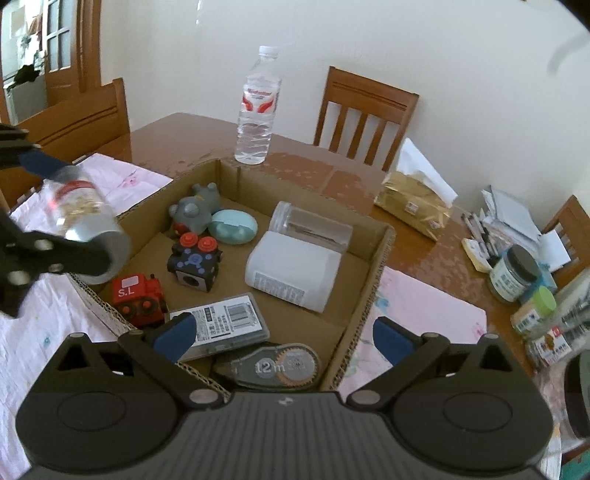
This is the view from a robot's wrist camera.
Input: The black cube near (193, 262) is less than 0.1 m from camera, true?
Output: no
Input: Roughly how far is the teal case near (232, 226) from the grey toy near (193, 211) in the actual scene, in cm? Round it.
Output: 5 cm
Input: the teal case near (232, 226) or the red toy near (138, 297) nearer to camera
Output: the red toy
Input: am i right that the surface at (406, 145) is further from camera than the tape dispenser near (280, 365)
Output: yes
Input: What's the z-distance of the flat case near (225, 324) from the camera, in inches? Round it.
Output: 9 in
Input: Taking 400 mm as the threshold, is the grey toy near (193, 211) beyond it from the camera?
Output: no
